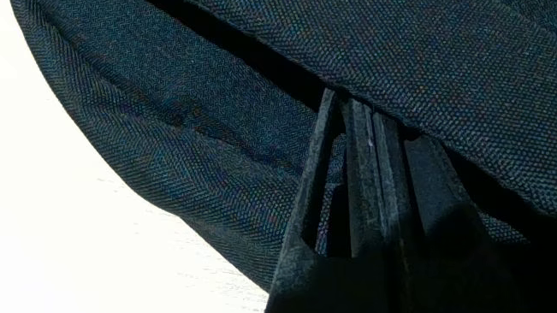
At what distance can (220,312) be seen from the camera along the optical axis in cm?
19.7

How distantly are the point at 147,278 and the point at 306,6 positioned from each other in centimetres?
13.2

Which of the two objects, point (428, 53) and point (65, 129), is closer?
point (428, 53)

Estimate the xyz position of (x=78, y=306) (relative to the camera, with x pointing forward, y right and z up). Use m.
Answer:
(0.199, -0.068, -0.051)

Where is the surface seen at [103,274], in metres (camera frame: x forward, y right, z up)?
(0.204, -0.061, -0.041)

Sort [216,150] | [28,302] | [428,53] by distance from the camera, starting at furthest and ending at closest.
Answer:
1. [28,302]
2. [216,150]
3. [428,53]

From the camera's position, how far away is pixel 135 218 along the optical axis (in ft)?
0.70

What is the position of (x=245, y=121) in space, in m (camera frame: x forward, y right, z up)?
(0.144, -0.008, 0.009)

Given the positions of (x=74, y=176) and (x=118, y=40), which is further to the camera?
(x=74, y=176)

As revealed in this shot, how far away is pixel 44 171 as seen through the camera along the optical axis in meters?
0.22

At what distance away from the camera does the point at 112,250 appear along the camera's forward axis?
0.684ft

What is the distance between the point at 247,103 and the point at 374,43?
0.169 ft

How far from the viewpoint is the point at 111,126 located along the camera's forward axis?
14.6 centimetres

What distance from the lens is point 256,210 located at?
0.448 ft

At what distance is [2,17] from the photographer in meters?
0.27

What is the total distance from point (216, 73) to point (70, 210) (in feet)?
0.34

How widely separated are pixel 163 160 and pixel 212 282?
73 mm

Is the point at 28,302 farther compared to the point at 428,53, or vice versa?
the point at 28,302

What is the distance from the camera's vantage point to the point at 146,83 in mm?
145

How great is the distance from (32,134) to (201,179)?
0.405 feet

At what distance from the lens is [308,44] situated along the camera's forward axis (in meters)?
0.10

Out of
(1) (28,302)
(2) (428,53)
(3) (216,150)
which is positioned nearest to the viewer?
(2) (428,53)
